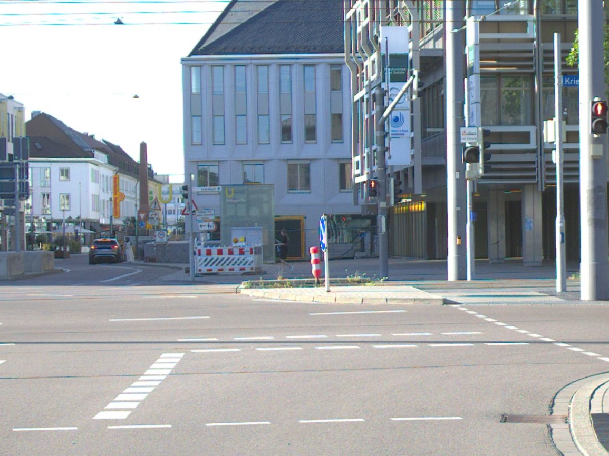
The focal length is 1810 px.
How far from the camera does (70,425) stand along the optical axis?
43.6ft

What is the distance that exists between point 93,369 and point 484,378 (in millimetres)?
4097

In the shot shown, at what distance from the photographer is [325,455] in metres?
11.6

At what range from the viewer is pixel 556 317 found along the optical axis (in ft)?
84.0

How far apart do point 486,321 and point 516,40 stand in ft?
138

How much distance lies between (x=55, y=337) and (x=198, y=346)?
2669mm

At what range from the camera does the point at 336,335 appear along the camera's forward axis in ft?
75.3

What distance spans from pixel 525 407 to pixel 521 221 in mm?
60545

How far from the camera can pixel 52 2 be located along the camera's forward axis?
33.9 m

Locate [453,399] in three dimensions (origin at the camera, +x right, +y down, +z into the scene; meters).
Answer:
(1.24, 1.42, 14.98)

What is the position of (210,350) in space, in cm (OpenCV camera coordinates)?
(-107, 138, 2051)

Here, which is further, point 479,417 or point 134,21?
point 134,21

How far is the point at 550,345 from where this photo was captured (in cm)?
2118

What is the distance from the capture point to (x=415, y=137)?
66.8m

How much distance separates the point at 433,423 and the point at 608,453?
1959mm

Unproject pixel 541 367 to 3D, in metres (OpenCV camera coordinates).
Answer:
(2.39, 1.40, 18.13)

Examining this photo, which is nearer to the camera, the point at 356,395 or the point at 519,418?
the point at 519,418

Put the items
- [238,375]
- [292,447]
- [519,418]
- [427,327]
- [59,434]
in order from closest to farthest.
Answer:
[292,447] → [59,434] → [519,418] → [238,375] → [427,327]

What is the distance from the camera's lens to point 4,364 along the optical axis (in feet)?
63.2

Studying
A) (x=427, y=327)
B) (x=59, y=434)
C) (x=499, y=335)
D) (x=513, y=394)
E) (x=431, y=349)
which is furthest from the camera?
(x=427, y=327)

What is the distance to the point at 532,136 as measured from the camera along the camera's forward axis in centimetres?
6647

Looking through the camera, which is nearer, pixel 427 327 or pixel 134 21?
pixel 427 327

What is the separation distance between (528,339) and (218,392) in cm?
733
